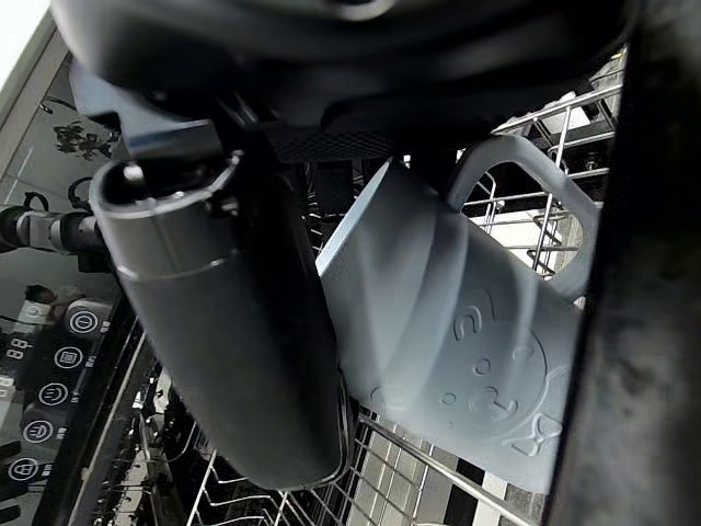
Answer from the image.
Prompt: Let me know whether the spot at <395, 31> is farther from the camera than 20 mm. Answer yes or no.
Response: yes

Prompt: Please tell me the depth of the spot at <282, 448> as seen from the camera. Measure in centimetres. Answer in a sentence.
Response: The estimated depth of the spot at <282, 448> from the camera is 7.5 cm.

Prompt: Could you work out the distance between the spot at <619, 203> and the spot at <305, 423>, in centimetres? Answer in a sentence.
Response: In the real scene, the spot at <619, 203> and the spot at <305, 423> are separated by 7.1 cm, point to point.

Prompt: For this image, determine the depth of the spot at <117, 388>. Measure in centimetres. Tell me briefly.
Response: The spot at <117, 388> sits 23.0 cm from the camera.

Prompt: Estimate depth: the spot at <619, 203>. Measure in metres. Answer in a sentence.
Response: The estimated depth of the spot at <619, 203> from the camera is 0.047 m.

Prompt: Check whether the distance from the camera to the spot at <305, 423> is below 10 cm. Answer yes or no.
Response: yes

